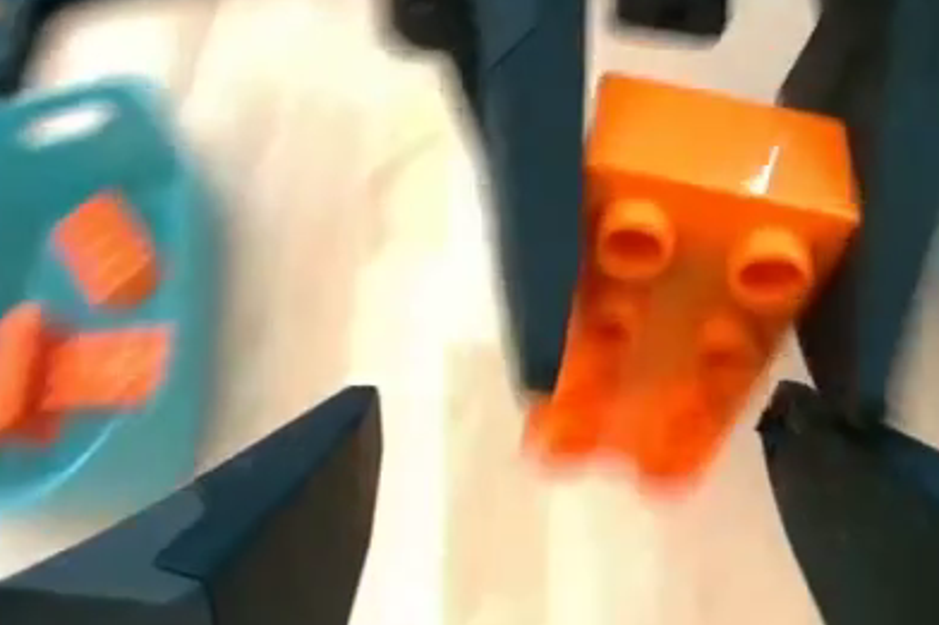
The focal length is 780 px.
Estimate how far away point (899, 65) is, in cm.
8.8
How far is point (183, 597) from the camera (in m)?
0.055
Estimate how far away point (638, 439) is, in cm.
11.3
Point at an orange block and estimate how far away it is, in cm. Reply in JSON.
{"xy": [722, 190], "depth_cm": 8.6}
